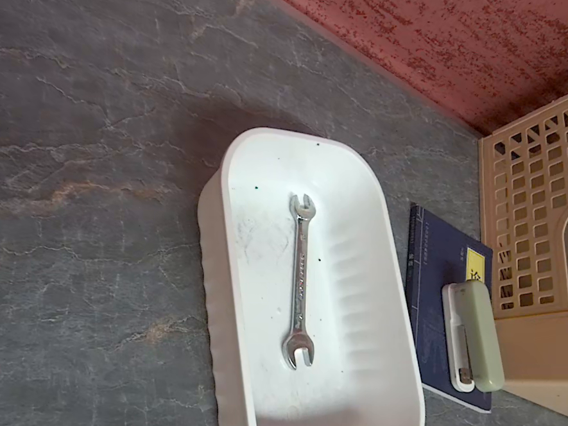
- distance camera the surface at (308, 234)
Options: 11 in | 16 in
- 16 in
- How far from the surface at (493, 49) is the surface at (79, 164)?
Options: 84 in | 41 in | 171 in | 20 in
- 20 in
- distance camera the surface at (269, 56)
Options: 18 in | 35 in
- 18 in
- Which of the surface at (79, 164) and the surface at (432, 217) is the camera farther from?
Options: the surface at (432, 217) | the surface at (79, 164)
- the surface at (432, 217)
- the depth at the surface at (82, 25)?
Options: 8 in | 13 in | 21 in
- 13 in
